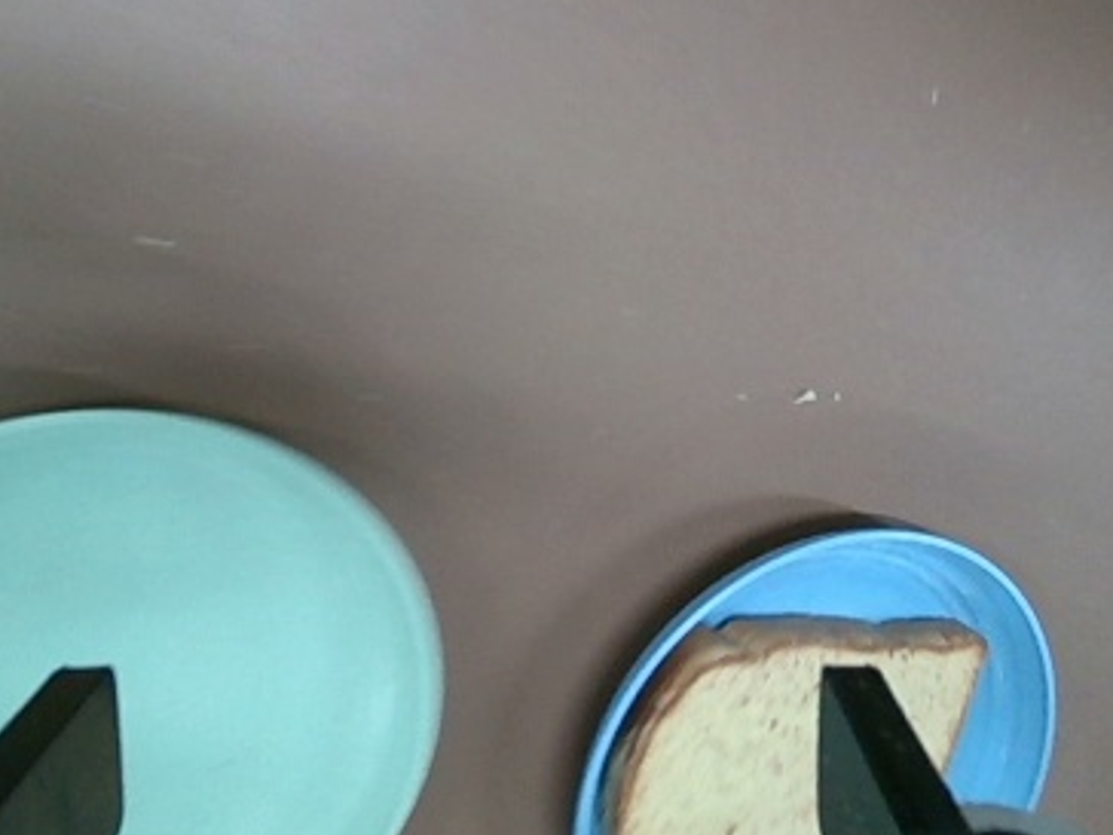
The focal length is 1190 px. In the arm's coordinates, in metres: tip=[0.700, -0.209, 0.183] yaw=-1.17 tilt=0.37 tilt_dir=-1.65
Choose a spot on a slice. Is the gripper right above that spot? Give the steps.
Slice: at (710, 793)
Spot straight below the gripper: (288, 299)
Error right in the picture ≈ 0.123 m
Error up in the picture ≈ -0.181 m
Picture right, in the arm's axes = (cos(yaw), sin(yaw)) = (cos(-1.17), sin(-1.17)) = (0.390, -0.921)
Picture up, in the arm's axes = (-sin(yaw), cos(yaw)) = (0.921, 0.390)
Move = error right * picture right + error up * picture up = 0.123 * (0.390, -0.921) + (-0.181) * (0.921, 0.390) = (-0.119, -0.184) m
Target = tip + move = (0.700, -0.209) + (-0.119, -0.184) = (0.581, -0.393) m
Length of the move = sqrt((-0.119)^2 + (-0.184)^2) = 0.219 m
Lined up (within 0.02 m)? 0.219 >= 0.02, so no
